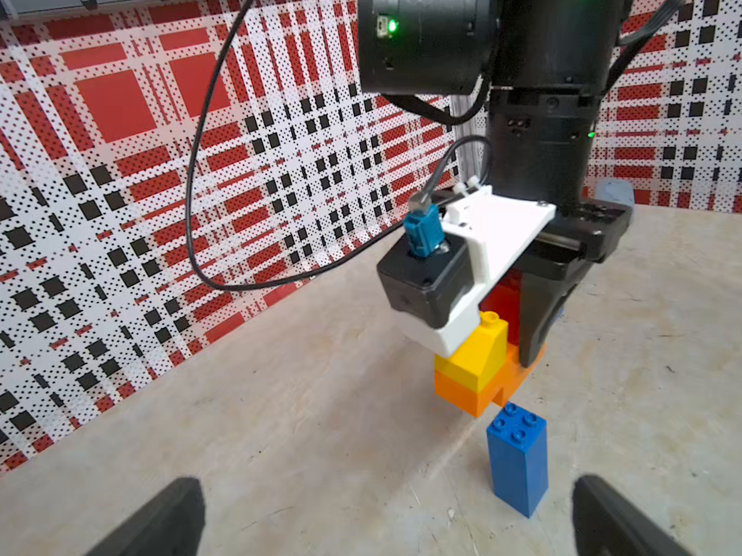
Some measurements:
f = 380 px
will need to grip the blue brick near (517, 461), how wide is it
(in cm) Approximately 4.2 centimetres.
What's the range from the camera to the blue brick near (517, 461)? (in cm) Maybe 27.4 centimetres.
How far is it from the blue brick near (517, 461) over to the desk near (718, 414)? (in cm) Around 20.7 centimetres.
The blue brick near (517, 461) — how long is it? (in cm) My estimate is 8.6 centimetres.
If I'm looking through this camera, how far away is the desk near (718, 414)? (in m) The depth is 0.336 metres.
